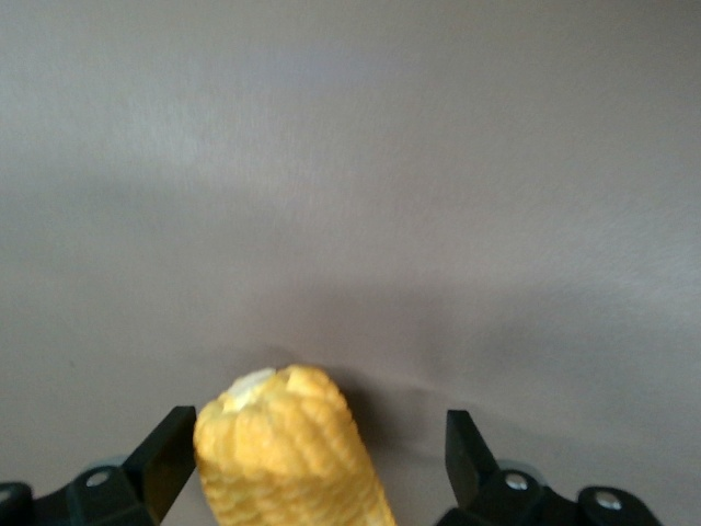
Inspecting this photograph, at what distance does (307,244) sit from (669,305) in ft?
0.436

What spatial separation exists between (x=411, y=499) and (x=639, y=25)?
189mm

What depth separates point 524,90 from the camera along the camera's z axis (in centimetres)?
14.9

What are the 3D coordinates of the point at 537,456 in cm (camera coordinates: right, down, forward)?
(6.9, 7.2, 15.7)

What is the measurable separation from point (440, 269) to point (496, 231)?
0.079ft

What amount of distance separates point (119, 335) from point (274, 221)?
0.246 feet

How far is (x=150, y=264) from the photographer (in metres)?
0.160

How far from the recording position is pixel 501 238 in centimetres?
15.3

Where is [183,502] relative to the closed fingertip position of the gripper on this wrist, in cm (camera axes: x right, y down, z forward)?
(-5.6, 3.4, 0.2)

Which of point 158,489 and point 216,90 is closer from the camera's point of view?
point 158,489

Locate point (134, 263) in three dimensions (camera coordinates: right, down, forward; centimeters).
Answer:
(-8.3, 0.0, 16.0)

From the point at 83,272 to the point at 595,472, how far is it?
208mm

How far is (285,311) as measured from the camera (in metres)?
0.158

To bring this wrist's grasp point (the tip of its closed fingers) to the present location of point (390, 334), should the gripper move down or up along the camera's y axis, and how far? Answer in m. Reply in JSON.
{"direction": "up", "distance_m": 0.034}

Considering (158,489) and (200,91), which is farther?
(200,91)

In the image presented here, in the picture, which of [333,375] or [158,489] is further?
[333,375]

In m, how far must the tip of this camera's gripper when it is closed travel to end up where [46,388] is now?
0.111

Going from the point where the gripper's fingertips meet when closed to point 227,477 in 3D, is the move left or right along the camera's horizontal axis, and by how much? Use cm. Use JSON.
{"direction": "left", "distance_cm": 2.7}

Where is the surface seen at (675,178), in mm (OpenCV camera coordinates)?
(114, -31, 148)

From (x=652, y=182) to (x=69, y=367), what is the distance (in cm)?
22.8

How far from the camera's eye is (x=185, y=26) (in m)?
0.153

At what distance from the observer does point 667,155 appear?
0.148m

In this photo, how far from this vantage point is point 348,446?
0.137 meters

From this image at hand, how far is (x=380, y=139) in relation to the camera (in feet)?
0.500

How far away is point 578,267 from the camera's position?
5.98 inches
